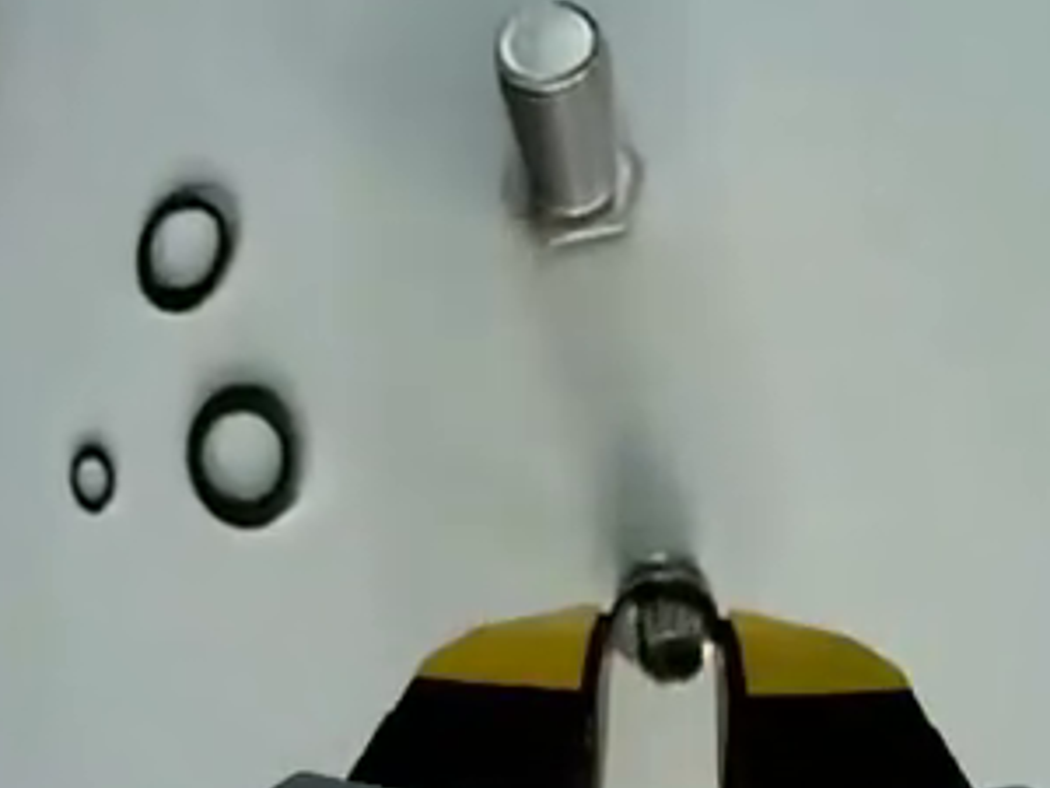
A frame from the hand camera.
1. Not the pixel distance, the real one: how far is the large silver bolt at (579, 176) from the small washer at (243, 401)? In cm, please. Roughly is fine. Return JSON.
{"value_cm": 10}
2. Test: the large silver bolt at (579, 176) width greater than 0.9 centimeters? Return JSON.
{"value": true}
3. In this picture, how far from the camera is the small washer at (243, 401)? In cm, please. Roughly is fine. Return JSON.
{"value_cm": 16}
